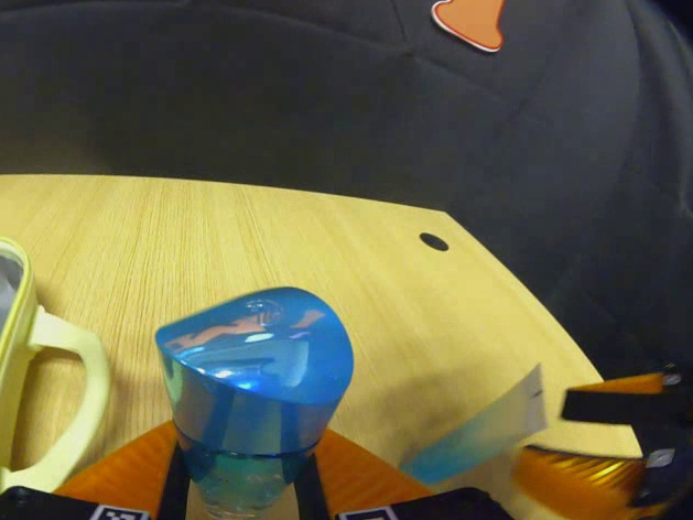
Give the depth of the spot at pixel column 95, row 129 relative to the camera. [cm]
39.3 cm.
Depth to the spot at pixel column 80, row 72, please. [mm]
324 mm.
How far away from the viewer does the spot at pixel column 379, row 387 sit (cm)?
28.6 cm.
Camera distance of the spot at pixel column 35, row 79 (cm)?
29.3 cm.
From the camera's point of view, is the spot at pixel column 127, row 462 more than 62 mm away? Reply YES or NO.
YES.
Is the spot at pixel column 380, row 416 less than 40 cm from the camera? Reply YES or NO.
YES.
